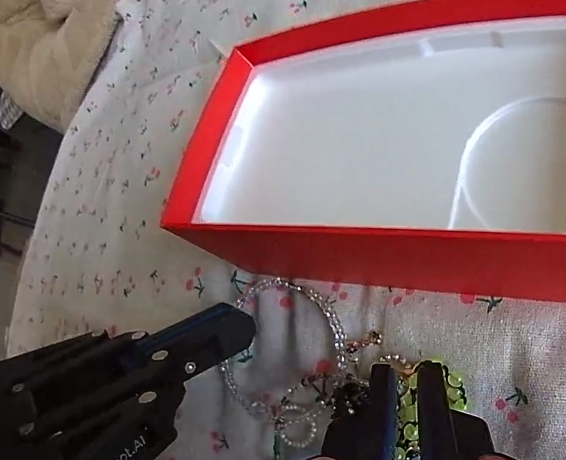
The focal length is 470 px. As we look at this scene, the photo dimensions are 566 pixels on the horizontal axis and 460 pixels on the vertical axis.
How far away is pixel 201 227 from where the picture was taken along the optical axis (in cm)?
16.8

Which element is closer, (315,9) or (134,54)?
(315,9)

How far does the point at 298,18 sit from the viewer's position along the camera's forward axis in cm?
27.0

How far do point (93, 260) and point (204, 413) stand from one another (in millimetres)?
183

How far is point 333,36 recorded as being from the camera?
0.589ft

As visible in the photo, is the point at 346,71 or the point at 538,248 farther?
the point at 346,71

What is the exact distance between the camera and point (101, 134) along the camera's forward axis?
0.453 metres

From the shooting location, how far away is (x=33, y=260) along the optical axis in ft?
1.544

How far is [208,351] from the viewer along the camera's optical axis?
18.7 cm

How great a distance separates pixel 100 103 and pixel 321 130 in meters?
0.402

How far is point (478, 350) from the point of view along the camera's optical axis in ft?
0.466

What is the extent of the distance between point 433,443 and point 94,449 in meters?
0.101

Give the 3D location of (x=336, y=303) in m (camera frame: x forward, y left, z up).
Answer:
(0.186, -0.022, -0.030)

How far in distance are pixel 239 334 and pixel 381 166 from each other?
0.095 m

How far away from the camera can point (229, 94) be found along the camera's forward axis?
8.11 inches

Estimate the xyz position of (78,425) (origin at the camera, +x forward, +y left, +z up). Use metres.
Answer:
(0.138, 0.073, -0.062)

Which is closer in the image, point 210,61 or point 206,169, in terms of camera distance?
point 206,169
